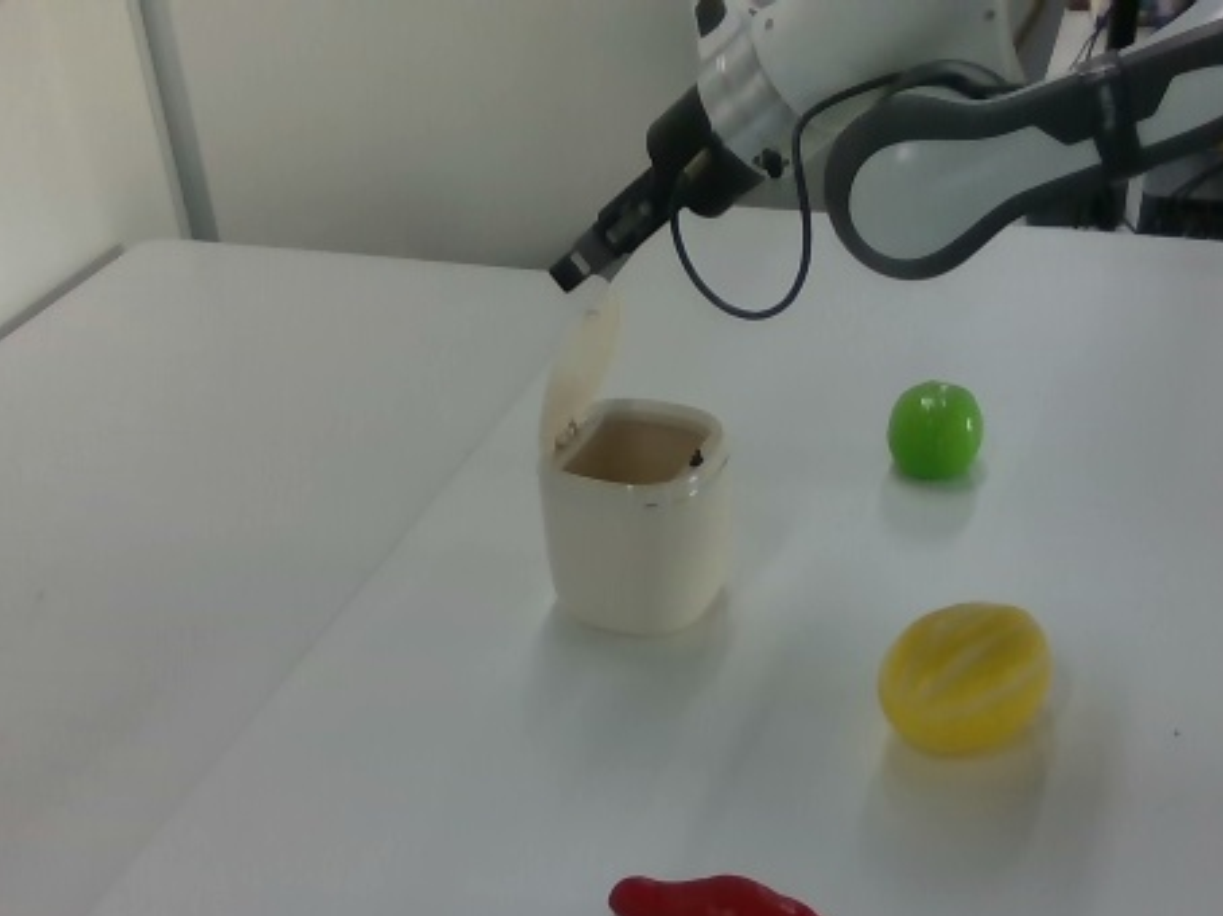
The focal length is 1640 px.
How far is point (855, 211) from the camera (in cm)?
92.1
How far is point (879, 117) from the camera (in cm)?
91.6
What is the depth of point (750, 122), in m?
1.003
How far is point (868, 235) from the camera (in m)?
0.925
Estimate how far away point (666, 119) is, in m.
1.052
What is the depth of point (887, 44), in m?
0.947
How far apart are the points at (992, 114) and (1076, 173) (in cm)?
5.5
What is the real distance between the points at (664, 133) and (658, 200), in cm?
4.2
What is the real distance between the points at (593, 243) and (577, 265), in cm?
5.7
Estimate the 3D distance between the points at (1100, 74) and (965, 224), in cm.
10.1
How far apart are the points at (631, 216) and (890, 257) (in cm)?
20.9
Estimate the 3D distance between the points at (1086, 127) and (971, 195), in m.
0.067
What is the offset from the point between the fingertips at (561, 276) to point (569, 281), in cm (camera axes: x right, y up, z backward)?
0.6, -0.8, 1.7
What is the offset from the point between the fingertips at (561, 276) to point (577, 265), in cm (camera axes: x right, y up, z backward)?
1.2, 0.1, 2.7
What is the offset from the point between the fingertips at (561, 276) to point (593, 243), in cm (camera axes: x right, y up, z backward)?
2.2, 0.3, 8.2
